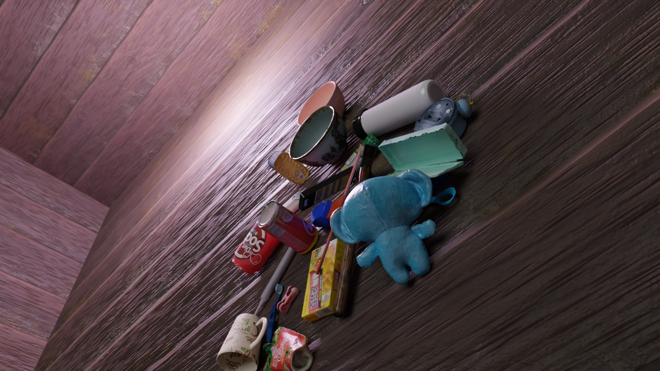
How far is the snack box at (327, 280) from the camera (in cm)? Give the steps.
Opposite edges: (331, 240), (318, 319)
Real span ~ 15.2 cm
Apparent span = sqrt((331 - 318)**2 + (319 - 240)**2) = 80 px
Focal length ~ 470 px
Distance = focal length * real span / apparent span = 470 * 15.2 / 80 = 89.3 cm
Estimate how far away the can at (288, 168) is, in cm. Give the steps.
Opposite edges: (271, 154), (305, 180)
Real span ~ 11.2 cm
Apparent span = sqrt((305 - 271)**2 + (180 - 154)**2) = 43 px
Distance = focal length * real span / apparent span = 470 * 11.2 / 43 = 122.4 cm
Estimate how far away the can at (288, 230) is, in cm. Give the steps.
Opposite edges: (262, 210), (315, 245)
Real span ~ 13.6 cm
Apparent span = sqrt((315 - 262)**2 + (245 - 210)**2) = 64 px
Distance = focal length * real span / apparent span = 470 * 13.6 / 64 = 99.9 cm
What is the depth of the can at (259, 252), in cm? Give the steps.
Opposite edges: (267, 233), (240, 269)
Real span ~ 10.8 cm
Apparent span = sqrt((267 - 240)**2 + (269 - 233)**2) = 45 px
Distance = focal length * real span / apparent span = 470 * 10.8 / 45 = 112.8 cm
